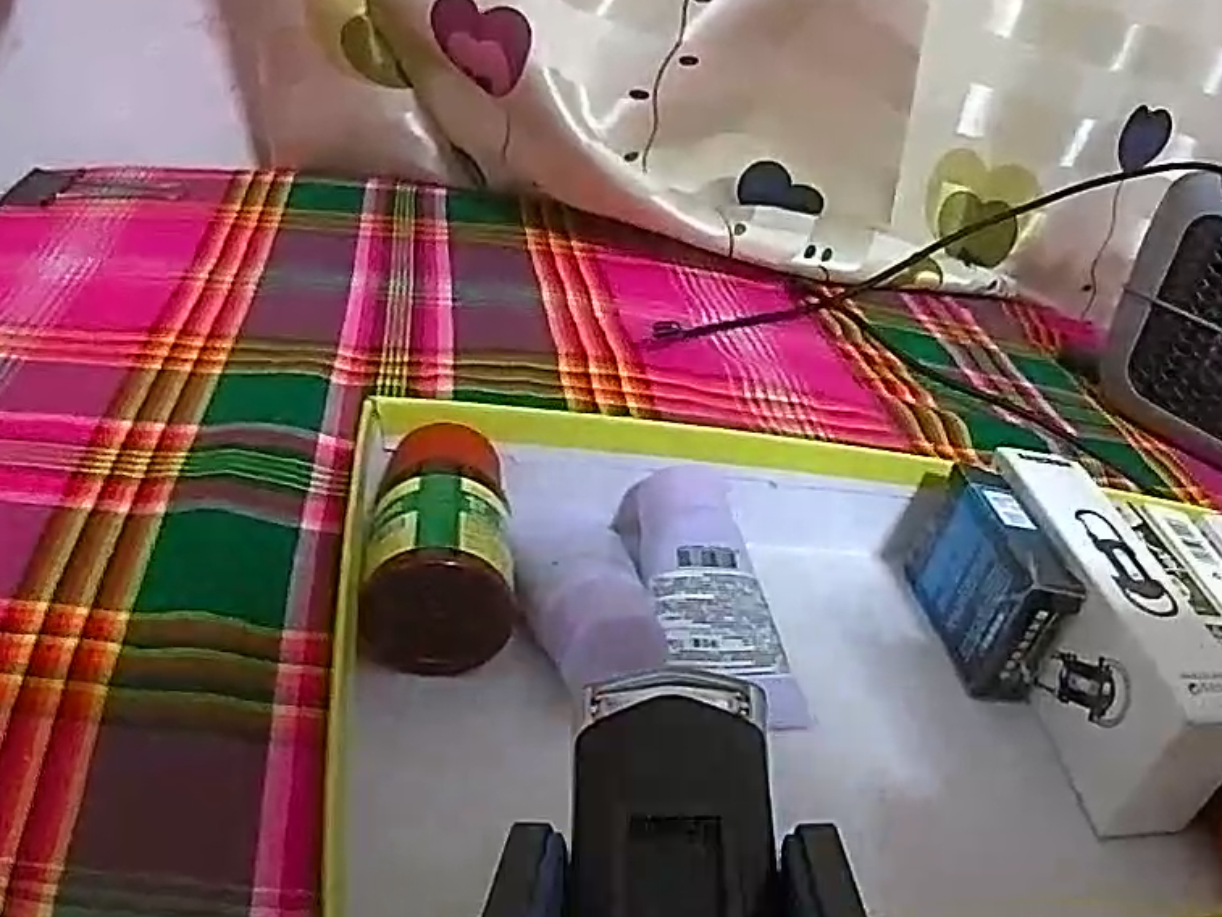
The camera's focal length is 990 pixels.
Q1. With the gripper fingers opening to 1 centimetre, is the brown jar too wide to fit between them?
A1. yep

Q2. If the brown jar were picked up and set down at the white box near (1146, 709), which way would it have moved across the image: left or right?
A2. right

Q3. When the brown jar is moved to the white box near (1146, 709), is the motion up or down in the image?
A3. down

